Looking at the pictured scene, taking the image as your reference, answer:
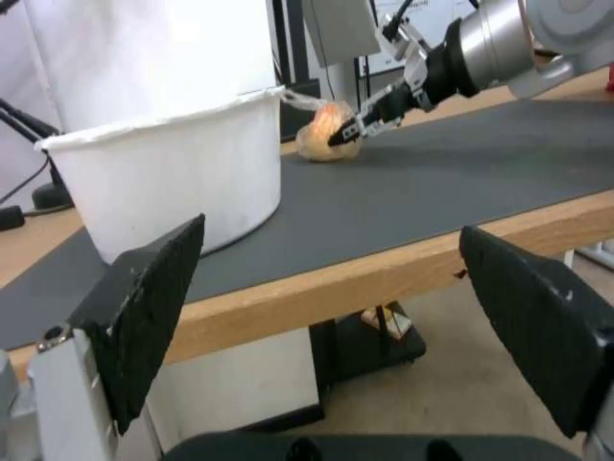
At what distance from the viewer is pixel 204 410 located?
1.045 m

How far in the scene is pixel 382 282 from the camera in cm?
23.4

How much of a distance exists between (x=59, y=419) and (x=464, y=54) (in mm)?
394

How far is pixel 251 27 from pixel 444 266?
71.9 centimetres

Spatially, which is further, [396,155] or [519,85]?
[396,155]

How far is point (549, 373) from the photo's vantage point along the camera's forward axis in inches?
3.18

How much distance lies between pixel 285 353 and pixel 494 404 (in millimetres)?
704

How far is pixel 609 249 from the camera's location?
1.484 metres

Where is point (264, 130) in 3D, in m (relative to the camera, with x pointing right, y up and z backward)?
(-0.039, 0.072, -0.294)

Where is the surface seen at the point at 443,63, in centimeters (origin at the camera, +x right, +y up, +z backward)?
(15.9, 14.5, -35.6)

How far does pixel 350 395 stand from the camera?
1.144 metres

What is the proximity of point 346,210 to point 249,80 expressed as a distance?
59.3 centimetres

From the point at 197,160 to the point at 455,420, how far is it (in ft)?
3.520

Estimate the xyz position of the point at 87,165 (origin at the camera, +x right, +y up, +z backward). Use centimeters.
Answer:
(-17.0, 3.9, -23.9)

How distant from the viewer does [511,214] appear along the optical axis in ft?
0.833

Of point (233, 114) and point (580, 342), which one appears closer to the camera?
point (580, 342)

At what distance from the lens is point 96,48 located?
2.427 feet

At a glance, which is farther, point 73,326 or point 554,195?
point 554,195

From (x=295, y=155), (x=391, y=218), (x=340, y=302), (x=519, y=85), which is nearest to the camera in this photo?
(x=340, y=302)

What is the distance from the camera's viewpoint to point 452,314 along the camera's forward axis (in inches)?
55.27

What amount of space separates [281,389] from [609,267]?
62.95 inches

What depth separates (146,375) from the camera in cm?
9.0

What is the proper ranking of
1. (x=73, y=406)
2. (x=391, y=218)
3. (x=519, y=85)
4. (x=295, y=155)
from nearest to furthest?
(x=73, y=406)
(x=391, y=218)
(x=519, y=85)
(x=295, y=155)
